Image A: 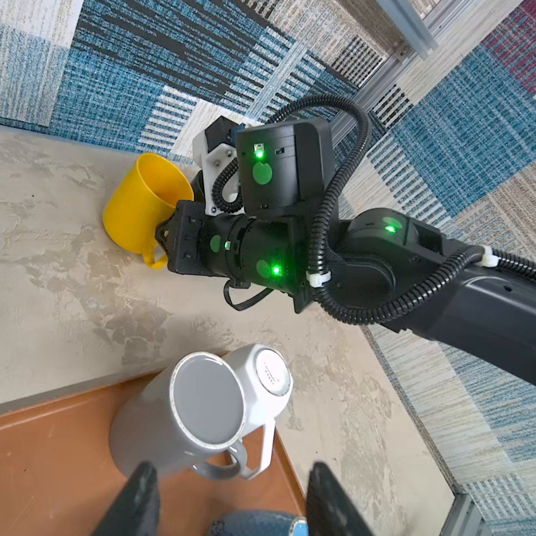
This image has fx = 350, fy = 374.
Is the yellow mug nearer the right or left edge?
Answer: Left
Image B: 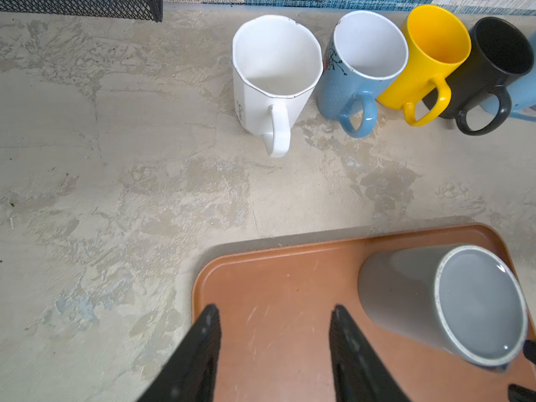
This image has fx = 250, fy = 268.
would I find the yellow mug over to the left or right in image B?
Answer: Right
